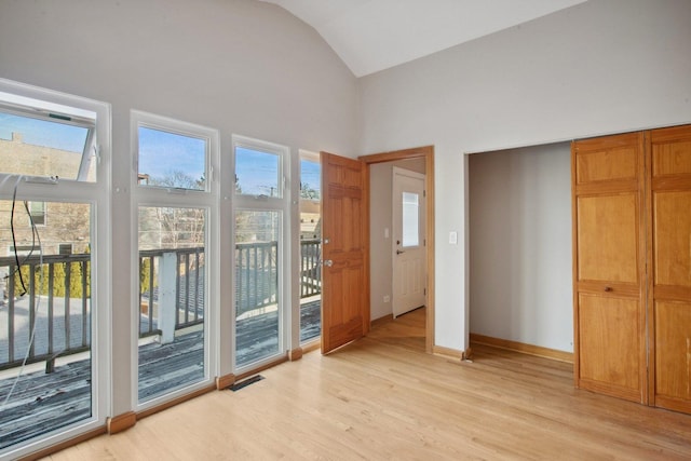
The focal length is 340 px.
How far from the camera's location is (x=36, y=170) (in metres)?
1.98

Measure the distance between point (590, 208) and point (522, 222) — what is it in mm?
900

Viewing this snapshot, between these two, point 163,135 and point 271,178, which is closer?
point 163,135

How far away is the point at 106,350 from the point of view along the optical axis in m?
2.19

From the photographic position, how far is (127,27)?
225 centimetres

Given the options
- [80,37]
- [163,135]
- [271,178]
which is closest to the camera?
[80,37]

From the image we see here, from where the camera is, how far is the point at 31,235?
201cm

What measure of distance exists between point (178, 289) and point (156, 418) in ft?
3.01

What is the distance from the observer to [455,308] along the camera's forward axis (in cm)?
345

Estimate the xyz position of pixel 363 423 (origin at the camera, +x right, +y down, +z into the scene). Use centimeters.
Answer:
(12, 133, 230)

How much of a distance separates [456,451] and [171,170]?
275cm

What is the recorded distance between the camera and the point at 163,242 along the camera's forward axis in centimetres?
256

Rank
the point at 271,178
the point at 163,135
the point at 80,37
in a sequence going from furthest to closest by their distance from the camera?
the point at 271,178 > the point at 163,135 > the point at 80,37

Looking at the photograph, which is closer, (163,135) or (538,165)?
(163,135)

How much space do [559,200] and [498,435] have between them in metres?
2.37

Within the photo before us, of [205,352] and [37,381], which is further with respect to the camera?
[205,352]

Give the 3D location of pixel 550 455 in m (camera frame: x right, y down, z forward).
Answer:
(1.21, 1.33, 1.99)

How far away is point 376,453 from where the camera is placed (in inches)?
78.8

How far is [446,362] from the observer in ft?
11.0

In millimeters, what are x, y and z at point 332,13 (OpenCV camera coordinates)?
(-136, -2194, 3398)

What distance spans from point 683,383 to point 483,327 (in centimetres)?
172

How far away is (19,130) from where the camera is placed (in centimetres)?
194

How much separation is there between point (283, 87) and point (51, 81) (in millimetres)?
1814
